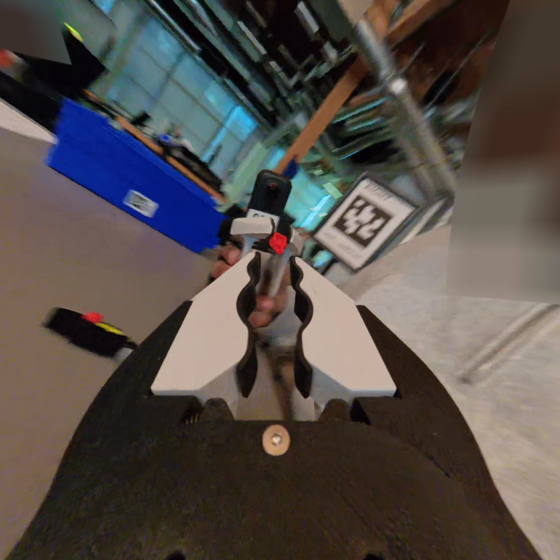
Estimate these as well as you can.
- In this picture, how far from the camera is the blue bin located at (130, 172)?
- 0.394 m
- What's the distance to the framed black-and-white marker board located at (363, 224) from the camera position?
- 0.821 m
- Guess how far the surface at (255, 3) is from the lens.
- 3.269 m
